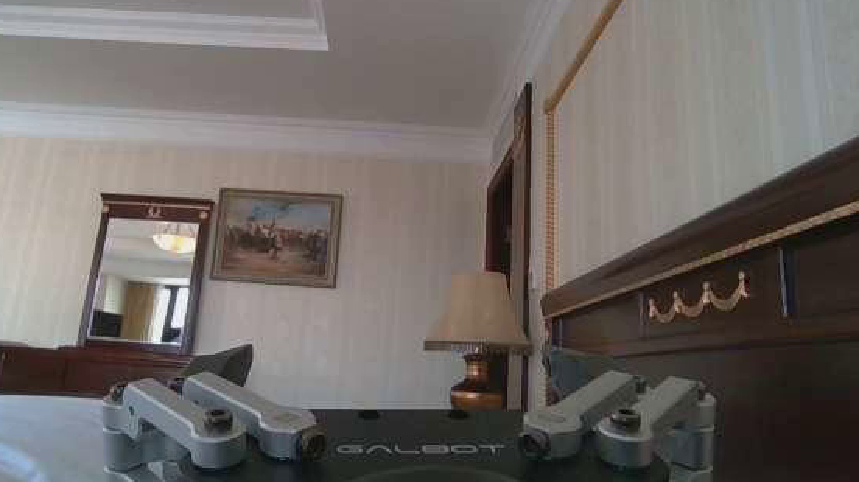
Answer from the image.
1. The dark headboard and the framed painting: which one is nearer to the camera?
The dark headboard.
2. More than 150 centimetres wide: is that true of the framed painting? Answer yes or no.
No.
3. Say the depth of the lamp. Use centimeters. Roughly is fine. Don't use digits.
Two hundred thirty-three centimetres.
